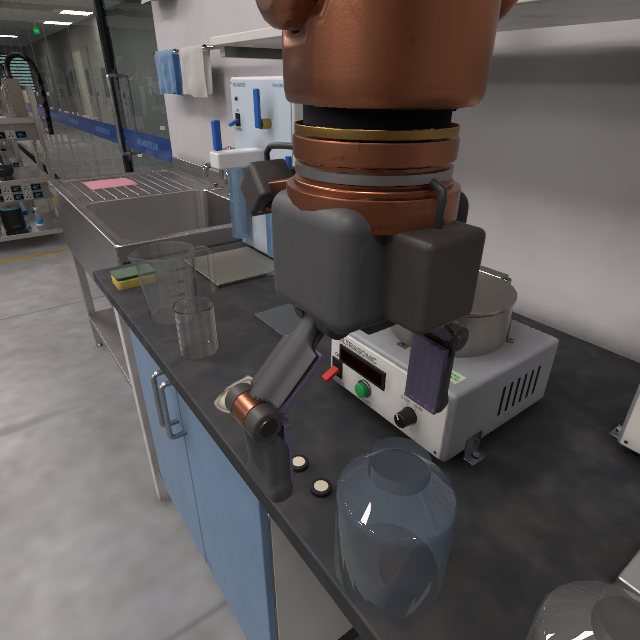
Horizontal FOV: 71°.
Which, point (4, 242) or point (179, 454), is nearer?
point (179, 454)

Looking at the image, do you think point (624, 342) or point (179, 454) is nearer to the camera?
point (624, 342)

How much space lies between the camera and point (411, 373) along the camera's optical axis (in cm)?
26.9

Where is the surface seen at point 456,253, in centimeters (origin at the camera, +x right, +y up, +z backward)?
(4.7, 2.3, -15.7)

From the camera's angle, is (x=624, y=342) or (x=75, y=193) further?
(x=75, y=193)

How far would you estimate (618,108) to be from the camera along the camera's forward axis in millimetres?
748

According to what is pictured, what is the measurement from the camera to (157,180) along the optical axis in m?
2.155

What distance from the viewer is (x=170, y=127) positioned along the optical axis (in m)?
2.371

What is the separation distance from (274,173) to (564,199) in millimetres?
795

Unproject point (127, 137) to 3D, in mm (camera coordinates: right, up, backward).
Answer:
(-1379, 1308, -3230)

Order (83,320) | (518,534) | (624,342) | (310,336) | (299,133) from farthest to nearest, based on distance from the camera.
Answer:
(83,320) → (624,342) → (518,534) → (310,336) → (299,133)

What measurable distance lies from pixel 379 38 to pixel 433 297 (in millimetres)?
81

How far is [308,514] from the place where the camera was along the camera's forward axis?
0.525 metres

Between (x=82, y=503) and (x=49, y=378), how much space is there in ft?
2.995

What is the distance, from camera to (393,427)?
65.9 cm

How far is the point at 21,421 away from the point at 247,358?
5.475 ft

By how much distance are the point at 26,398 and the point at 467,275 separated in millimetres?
2432

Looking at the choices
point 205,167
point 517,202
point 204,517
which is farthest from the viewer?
point 205,167

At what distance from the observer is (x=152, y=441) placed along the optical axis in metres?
1.465

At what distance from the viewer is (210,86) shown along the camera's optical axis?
1741 mm

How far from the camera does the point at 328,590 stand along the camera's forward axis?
1.539 feet

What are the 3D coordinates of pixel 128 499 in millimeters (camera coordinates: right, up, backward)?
(-677, -635, -1594)

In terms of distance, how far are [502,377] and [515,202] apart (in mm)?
507
